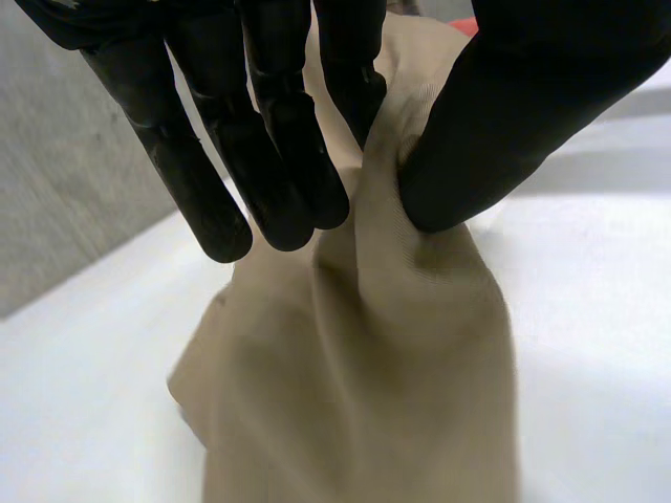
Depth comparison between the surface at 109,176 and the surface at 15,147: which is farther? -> surface at 109,176
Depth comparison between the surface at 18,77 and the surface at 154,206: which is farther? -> surface at 154,206
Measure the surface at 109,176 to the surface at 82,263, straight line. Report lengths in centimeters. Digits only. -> 13
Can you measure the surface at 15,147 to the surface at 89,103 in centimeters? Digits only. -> 11
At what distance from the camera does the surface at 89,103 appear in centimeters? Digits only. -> 57
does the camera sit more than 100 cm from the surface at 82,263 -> no
